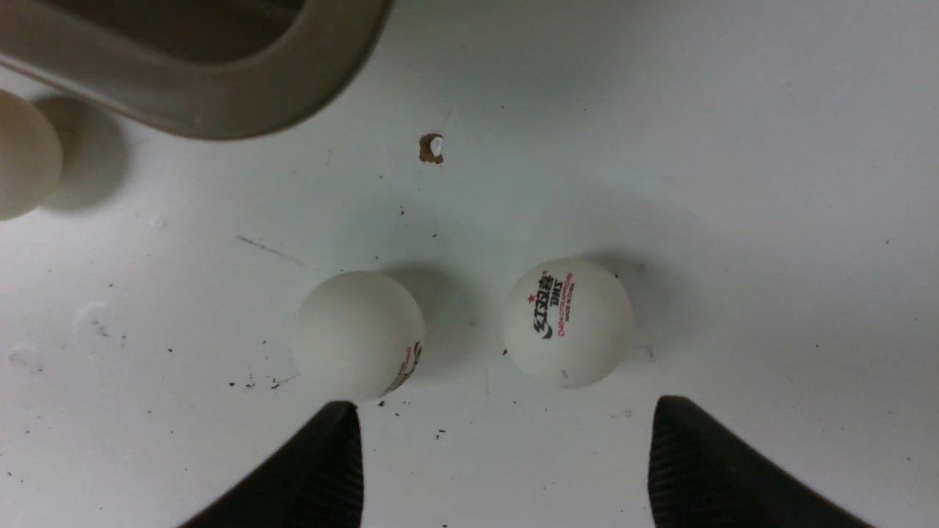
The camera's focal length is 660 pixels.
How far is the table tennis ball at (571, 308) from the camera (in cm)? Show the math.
Real size ~ 3.8 cm
Edge pixels: (546, 382), (587, 261)
Apparent size = sqrt((587 - 546)**2 + (382 - 261)**2) = 128 px
Depth = focal length * real size / apparent size = 660 * 3.8 / 128 = 19.6 cm
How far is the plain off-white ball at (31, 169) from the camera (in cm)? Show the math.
Real size ~ 3.1 cm
Edge pixels: (31, 104), (31, 210)
Apparent size = 210 - 104 = 106 px
Depth = focal length * real size / apparent size = 660 * 3.1 / 106 = 19.3 cm
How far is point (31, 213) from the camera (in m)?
0.220
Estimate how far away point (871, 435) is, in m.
0.233
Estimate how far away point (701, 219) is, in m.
0.221
